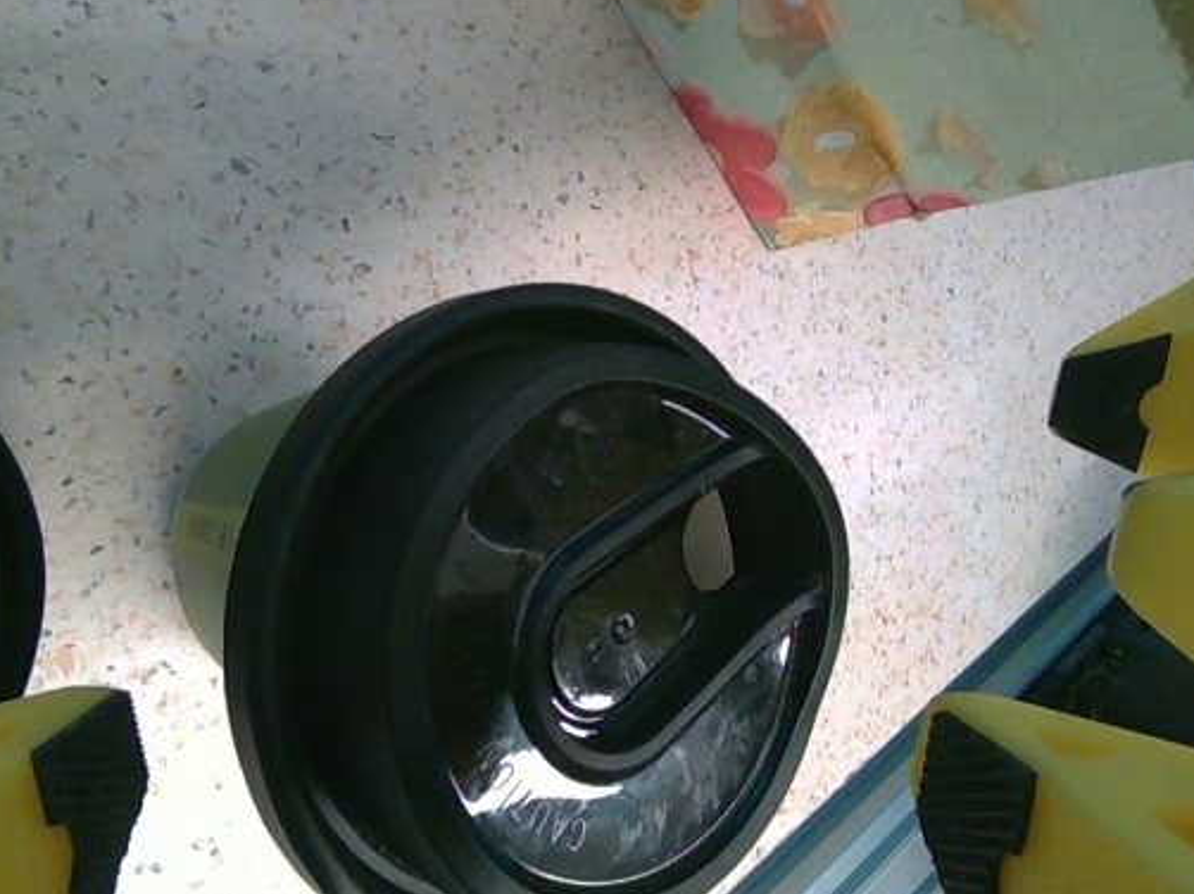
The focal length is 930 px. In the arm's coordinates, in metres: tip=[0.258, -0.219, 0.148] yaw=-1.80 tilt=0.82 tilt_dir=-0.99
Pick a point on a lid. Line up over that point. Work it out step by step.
Lid: at (533, 626)
Where the gripper would land: (450, 710)
Gap right in the picture ≈ 0.011 m
Gap up in the picture ≈ 0.009 m
Picture right, in the arm's axes = (cos(yaw), sin(yaw)) = (cos(-1.80), sin(-1.80)) = (-0.227, -0.974)
Picture up, in the arm's axes = (-sin(yaw), cos(yaw)) = (0.974, -0.227)
Move = gap right · picture right + gap up · picture up = 0.011 · (-0.227, -0.974) + 0.009 · (0.974, -0.227) = (0.006, -0.013) m
Target = tip + move = (0.258, -0.219) + (0.006, -0.013) = (0.264, -0.232) m
Distance to move = √(0.006² + (-0.013)²) = 0.014 m
Lined up before moving (within 0.02 m)? 0.014 < 0.02, so yes
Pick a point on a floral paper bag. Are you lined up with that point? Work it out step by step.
Floral paper bag: at (890, 22)
Where the gripper would land: (450, 710)
Gap right in the picture ≈ 0.155 m
Gap up in the picture ≈ 0.144 m
Picture right, in the arm's axes = (cos(yaw), sin(yaw)) = (cos(-1.80), sin(-1.80)) = (-0.227, -0.974)
Picture up, in the arm's axes = (-sin(yaw), cos(yaw)) = (0.974, -0.227)
Move = gap right · picture right + gap up · picture up = 0.155 · (-0.227, -0.974) + 0.144 · (0.974, -0.227) = (0.105, -0.184) m
Target = tip + move = (0.258, -0.219) + (0.105, -0.184) = (0.363, -0.403) m
Distance to move = √(0.105² + (-0.184)²) = 0.212 m
Lined up (within 0.02 m)? 0.212 ≥ 0.02, so no
